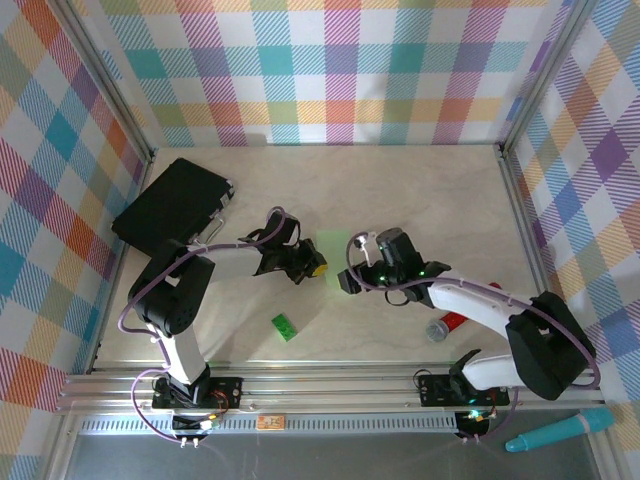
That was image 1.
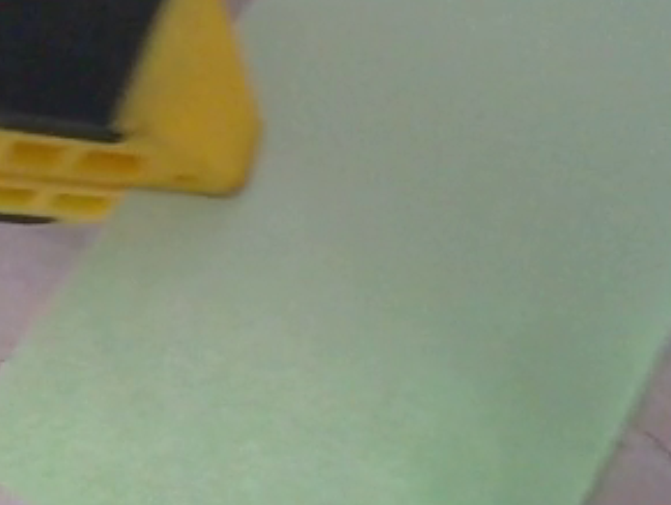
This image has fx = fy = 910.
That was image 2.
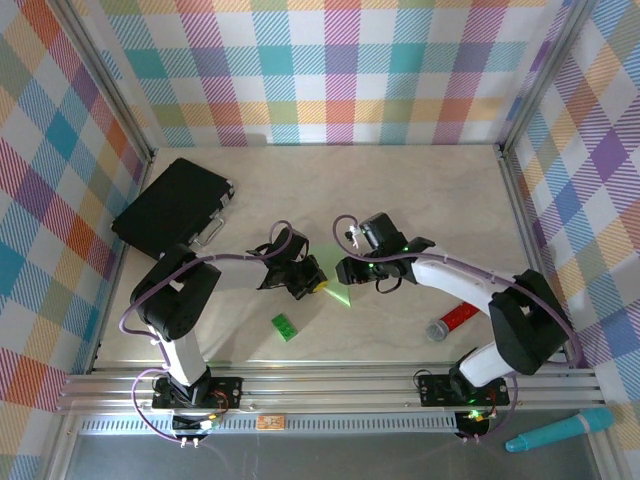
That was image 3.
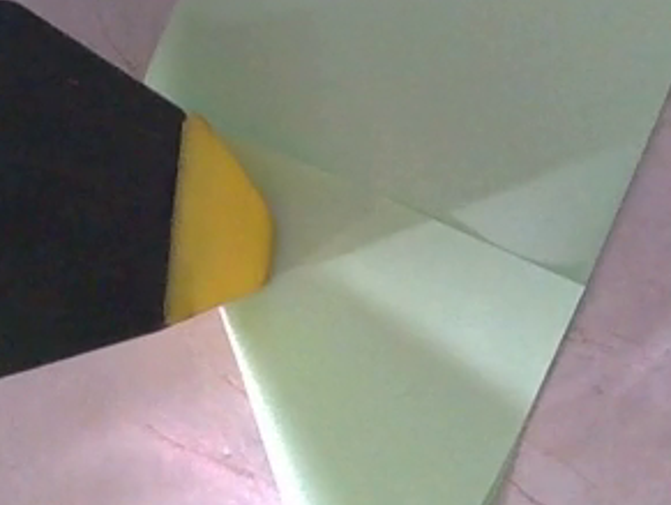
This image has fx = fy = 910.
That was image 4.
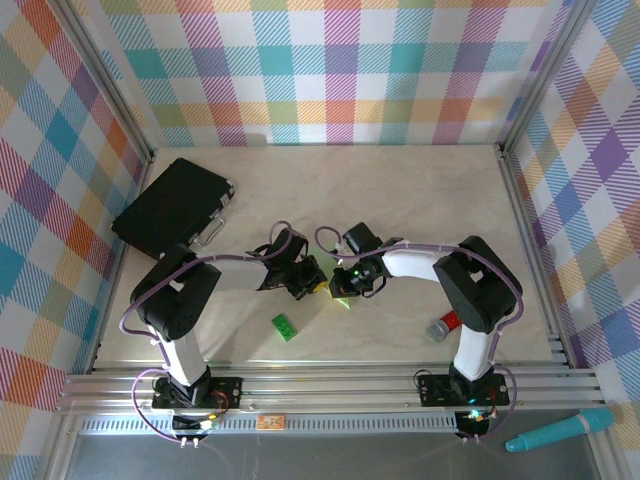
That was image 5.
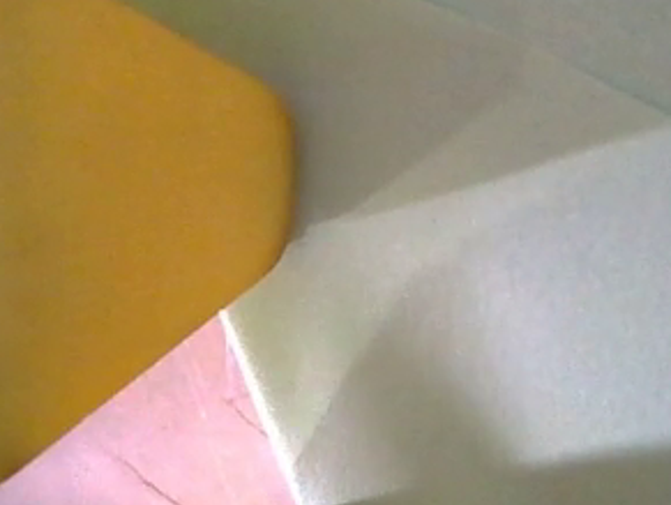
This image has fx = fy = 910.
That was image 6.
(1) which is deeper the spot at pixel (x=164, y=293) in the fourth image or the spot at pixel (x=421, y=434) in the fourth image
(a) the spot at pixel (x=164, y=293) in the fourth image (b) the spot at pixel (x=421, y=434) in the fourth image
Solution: (b)
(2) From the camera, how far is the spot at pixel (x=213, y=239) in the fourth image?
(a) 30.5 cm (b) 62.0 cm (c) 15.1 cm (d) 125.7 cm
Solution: (c)
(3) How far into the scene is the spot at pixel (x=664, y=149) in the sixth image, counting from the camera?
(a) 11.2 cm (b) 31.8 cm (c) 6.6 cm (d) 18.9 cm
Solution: (c)
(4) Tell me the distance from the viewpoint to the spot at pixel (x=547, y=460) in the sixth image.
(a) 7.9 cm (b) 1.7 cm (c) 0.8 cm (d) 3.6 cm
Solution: (a)
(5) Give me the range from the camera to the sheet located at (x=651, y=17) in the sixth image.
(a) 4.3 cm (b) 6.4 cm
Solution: (b)
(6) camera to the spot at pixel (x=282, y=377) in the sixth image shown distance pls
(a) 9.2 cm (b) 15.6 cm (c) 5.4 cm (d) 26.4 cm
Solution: (a)
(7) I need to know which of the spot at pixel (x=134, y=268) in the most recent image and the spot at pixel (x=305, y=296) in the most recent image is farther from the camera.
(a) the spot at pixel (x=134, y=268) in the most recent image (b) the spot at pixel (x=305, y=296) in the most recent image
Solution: (b)
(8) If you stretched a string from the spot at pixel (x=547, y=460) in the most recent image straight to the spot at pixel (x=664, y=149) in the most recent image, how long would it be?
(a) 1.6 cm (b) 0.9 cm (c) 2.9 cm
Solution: (c)
